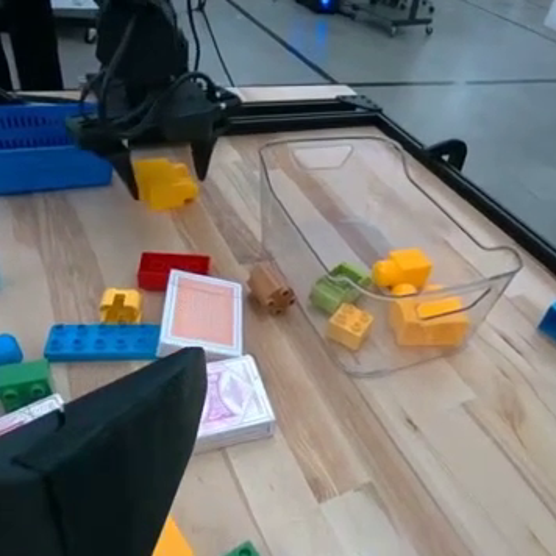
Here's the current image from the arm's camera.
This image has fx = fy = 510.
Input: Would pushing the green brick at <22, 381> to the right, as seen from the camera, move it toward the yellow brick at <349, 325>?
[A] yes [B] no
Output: A
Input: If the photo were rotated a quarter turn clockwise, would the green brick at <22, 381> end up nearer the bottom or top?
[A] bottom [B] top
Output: B
